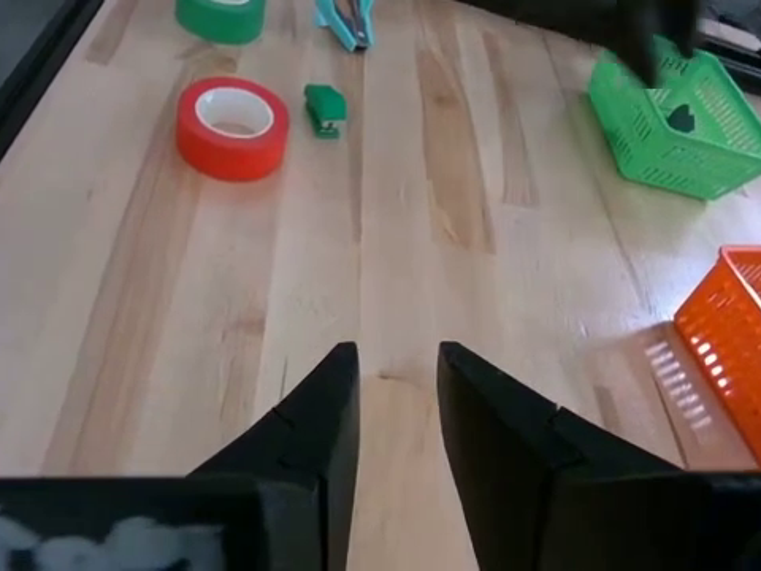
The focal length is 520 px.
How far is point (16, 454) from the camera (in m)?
0.18
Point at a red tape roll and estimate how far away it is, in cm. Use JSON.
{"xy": [230, 113], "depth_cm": 29.1}
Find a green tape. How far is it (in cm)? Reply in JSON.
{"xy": [230, 30], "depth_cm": 35.5}
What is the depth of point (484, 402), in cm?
8.0
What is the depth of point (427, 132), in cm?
36.6
